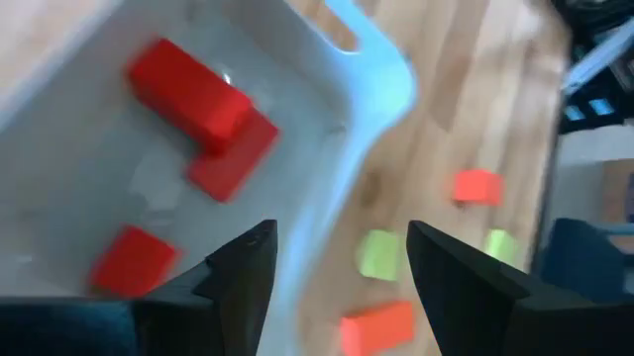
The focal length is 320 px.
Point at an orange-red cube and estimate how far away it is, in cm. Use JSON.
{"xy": [478, 186], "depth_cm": 30.3}
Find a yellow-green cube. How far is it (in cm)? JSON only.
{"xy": [379, 253], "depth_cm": 24.8}
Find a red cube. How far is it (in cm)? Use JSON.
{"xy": [179, 88], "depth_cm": 16.7}
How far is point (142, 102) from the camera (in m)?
0.187
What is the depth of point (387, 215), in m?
0.279
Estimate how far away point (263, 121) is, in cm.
21.3
